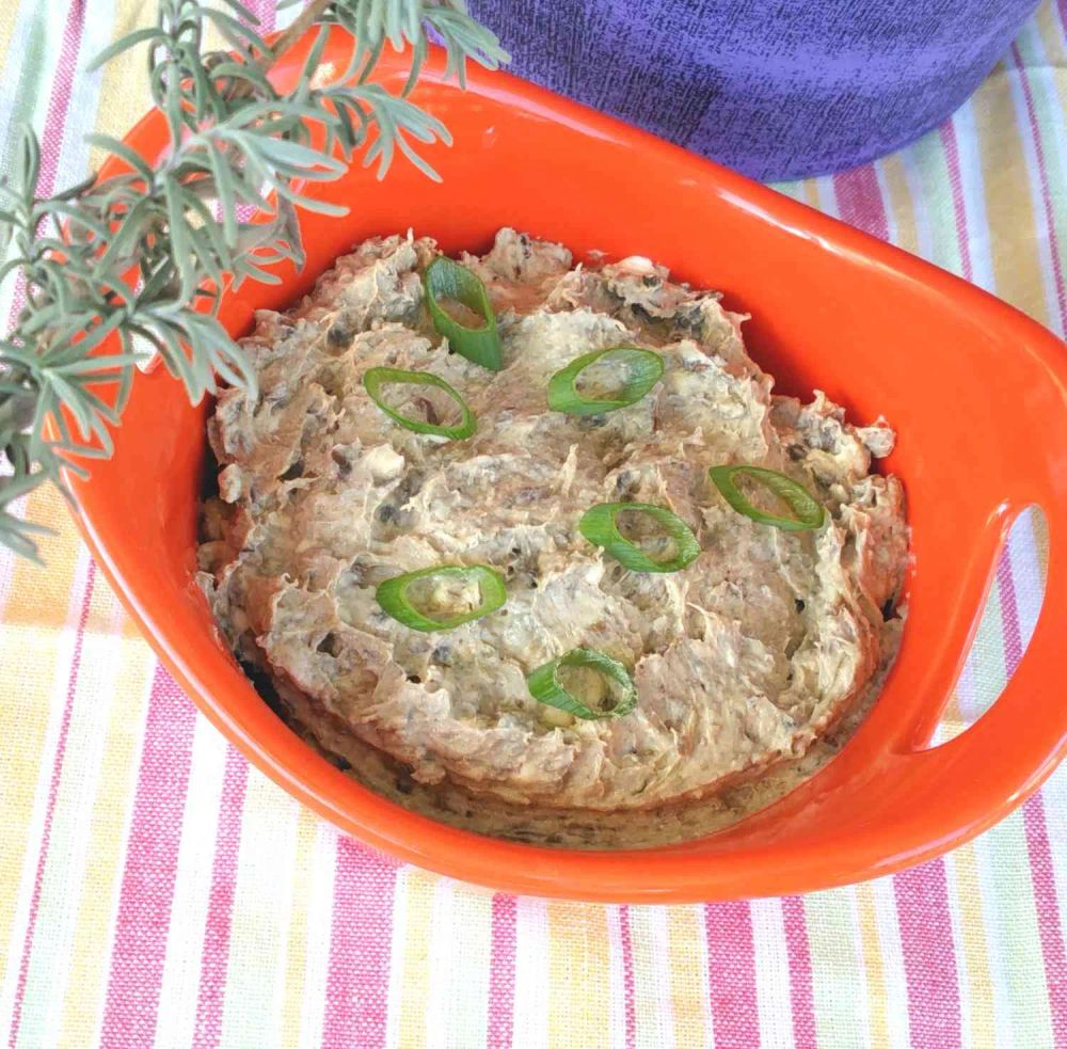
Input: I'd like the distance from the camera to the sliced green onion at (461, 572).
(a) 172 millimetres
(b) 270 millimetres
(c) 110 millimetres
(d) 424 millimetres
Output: b
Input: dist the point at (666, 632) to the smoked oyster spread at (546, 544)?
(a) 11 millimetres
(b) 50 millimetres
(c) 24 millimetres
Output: c
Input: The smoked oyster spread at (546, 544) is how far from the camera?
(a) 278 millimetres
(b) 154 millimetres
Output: a
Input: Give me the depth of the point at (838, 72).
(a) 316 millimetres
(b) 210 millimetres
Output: a
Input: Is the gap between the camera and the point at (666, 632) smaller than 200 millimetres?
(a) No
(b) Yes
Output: a
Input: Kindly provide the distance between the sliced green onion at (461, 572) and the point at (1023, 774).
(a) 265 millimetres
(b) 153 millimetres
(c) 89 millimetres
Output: c
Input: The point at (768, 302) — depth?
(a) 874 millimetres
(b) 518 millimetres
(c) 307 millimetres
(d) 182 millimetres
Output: c
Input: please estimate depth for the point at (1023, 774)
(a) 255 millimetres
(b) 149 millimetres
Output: a
